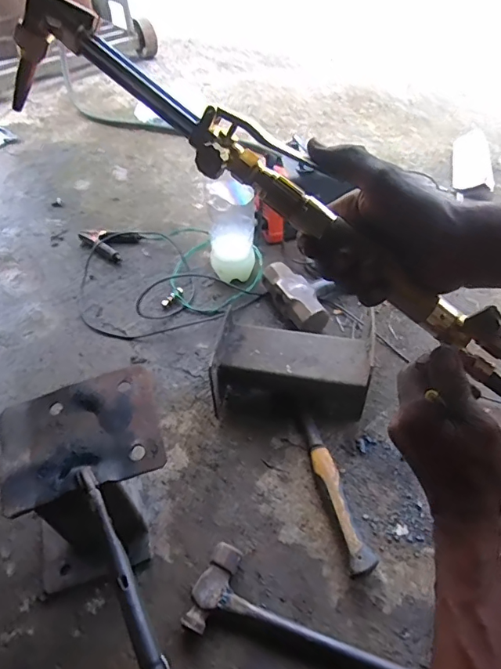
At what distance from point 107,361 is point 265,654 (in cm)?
54.0

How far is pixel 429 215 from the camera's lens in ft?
1.036

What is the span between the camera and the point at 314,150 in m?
0.342

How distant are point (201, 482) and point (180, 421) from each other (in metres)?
0.115

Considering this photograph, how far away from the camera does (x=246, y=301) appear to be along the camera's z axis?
0.947 meters

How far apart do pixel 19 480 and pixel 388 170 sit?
444 mm

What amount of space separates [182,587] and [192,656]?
0.077 metres

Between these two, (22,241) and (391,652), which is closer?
(391,652)

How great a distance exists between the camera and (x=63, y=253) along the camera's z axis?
108.0cm

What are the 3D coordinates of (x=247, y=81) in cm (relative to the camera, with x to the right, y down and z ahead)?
(-0.9, -91.8, 173.3)

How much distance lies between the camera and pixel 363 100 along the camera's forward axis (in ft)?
5.519

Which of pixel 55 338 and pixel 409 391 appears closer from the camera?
pixel 409 391

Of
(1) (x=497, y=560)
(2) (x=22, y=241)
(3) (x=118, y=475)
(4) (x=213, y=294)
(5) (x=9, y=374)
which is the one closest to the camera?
(1) (x=497, y=560)

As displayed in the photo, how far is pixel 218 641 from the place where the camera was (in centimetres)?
57.1

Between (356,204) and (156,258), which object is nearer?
(356,204)

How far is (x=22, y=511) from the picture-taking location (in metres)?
0.461

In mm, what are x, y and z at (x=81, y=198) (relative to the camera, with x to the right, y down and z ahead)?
(-426, -343, 1210)

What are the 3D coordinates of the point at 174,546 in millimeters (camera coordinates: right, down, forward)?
(-105, 292, 650)

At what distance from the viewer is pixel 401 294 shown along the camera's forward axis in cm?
35.7

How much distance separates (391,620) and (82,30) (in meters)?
0.679

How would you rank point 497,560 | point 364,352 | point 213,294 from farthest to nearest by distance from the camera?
1. point 213,294
2. point 364,352
3. point 497,560

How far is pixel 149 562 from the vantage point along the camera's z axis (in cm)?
63.8

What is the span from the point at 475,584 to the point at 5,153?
5.022 feet
